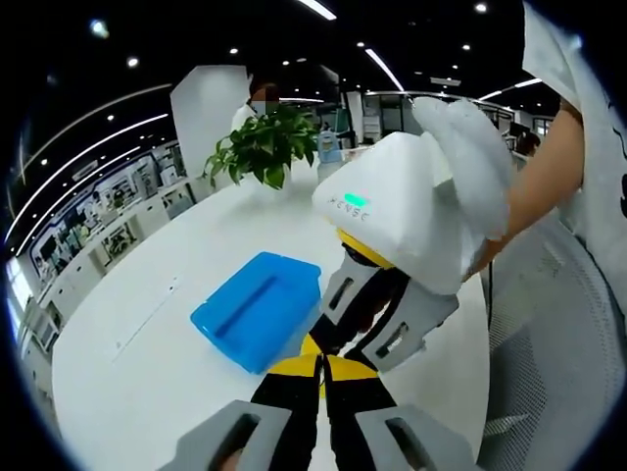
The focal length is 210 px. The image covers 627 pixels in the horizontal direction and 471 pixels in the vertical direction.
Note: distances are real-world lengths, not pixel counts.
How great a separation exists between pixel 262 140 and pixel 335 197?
534 millimetres

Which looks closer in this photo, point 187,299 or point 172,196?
point 187,299

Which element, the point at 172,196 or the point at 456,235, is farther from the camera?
the point at 172,196

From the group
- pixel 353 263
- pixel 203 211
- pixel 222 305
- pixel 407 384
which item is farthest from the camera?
pixel 203 211

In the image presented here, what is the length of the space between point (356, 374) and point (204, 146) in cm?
317.9

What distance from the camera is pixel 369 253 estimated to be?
0.244 feet

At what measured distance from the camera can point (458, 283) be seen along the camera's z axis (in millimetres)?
70

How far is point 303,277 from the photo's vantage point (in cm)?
31.5

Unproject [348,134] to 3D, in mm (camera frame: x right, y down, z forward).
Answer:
(228, -1159, 1781)

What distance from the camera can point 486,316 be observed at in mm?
220

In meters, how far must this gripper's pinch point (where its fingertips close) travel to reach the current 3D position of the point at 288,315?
0.139

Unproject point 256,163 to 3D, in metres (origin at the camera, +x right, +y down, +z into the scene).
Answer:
(-0.205, -0.268, 0.551)

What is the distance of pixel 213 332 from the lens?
25.8cm

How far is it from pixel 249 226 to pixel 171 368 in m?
0.426

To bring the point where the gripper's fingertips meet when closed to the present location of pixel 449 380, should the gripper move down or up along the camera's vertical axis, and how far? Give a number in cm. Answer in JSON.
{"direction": "down", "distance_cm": 8.4}

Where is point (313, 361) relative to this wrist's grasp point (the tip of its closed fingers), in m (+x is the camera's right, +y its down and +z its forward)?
(-0.010, -0.002, -0.018)

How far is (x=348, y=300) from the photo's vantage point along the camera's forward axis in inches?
5.46

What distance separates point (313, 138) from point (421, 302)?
2.101ft

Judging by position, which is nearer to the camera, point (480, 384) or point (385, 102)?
point (480, 384)

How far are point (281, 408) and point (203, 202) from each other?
3.526ft

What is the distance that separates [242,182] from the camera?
3.477 ft

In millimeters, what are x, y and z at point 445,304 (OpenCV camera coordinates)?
(65, 28, 96)

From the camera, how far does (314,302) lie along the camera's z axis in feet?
0.977

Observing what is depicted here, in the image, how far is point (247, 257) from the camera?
0.426 m

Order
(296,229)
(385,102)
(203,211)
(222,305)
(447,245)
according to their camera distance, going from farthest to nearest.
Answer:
(385,102)
(203,211)
(296,229)
(222,305)
(447,245)

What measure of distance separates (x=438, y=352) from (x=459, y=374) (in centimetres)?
4.2

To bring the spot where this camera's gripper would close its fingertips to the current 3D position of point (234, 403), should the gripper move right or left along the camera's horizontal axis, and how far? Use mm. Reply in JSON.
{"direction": "left", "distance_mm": 34}
